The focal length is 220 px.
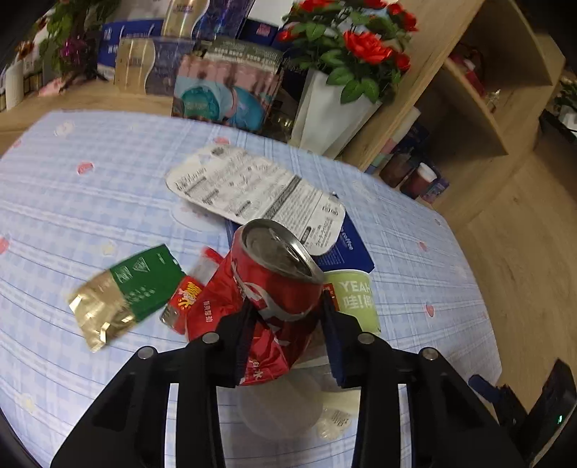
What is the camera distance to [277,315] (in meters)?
0.097

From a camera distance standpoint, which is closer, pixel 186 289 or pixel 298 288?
pixel 298 288

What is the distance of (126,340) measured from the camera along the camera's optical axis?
12.9 centimetres

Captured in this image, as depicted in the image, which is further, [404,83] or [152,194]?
[404,83]

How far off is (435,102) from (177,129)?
0.868m

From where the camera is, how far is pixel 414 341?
248 mm

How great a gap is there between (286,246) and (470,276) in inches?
25.22

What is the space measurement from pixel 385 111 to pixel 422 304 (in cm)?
39.6

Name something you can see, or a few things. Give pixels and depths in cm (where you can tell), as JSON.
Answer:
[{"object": "small red packet", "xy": [188, 302], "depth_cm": 16.2}, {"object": "crushed red soda can", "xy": [273, 288], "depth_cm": 9.6}, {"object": "clear plastic lid", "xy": [277, 406]}, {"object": "white printed card", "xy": [252, 190], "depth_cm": 20.1}]

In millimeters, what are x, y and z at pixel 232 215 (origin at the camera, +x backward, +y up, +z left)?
(-176, 20, 45)

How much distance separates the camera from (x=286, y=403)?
5.87 inches

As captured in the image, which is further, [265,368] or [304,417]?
[304,417]

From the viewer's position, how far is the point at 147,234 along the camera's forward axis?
192 millimetres

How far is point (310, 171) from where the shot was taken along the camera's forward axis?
0.388 meters

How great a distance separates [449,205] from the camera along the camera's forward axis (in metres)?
0.619

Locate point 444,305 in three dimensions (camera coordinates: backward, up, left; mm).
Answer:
(-327, -124, -296)

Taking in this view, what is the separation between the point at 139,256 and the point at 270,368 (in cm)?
15.1

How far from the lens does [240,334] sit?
0.079m
